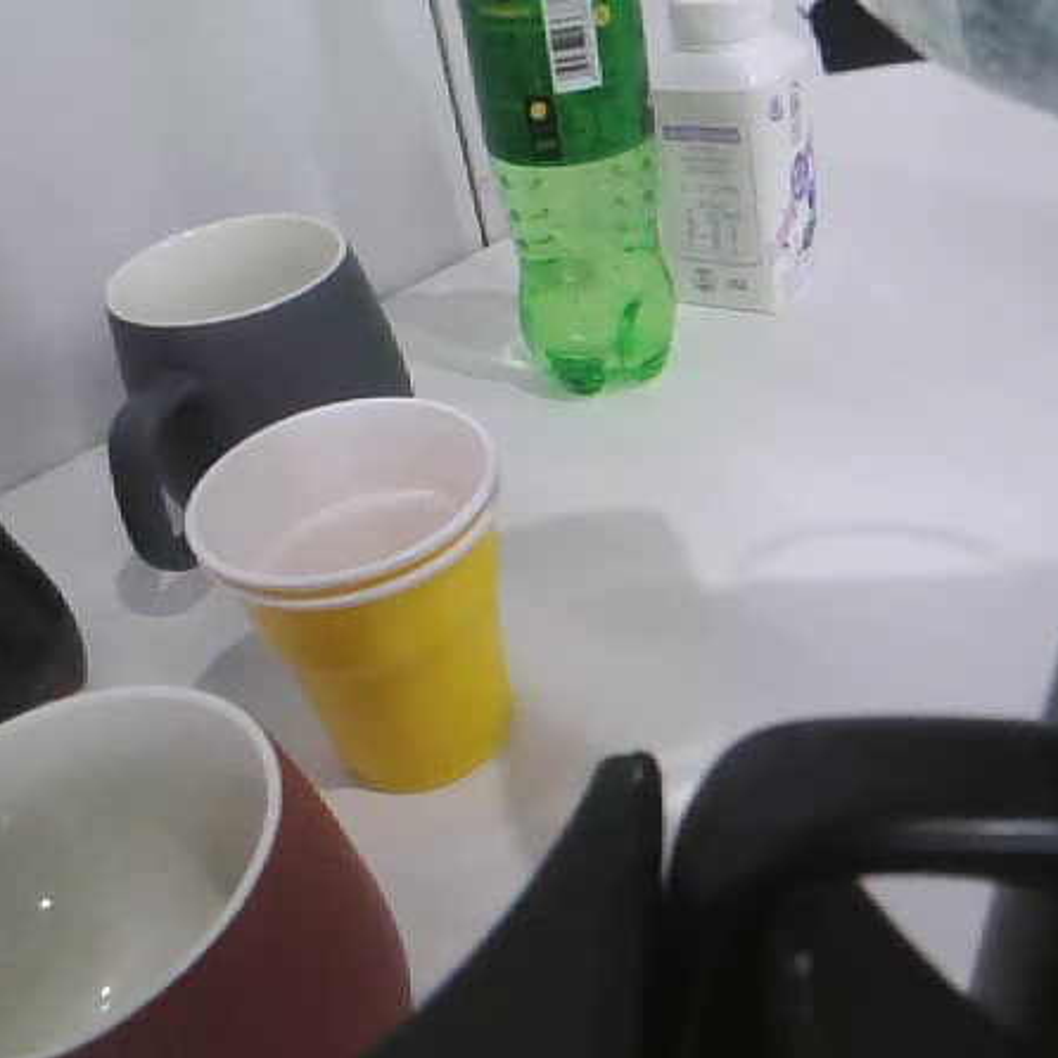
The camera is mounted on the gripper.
Poking the yellow paper cup at [366, 594] so it drifts away from the brown-red mug at [93, 950]: left or right side, as the camera sees it?
left
The gripper is over the brown-red mug at [93, 950] and must go to the bright green soda bottle at [568, 190]. Which way across the image should it move, left or right?
right
Suppose the planner flips the frame vertically. Which side, left or right, holds the white carton at [734, 155]?
right
Rotate this image 180 degrees: would the dark grey mug at [236, 345] then appear lower than the brown-red mug at [93, 950]?
yes
Which side, right or left, should the arm veer to avoid clipping the yellow paper cup at [366, 594]?
right
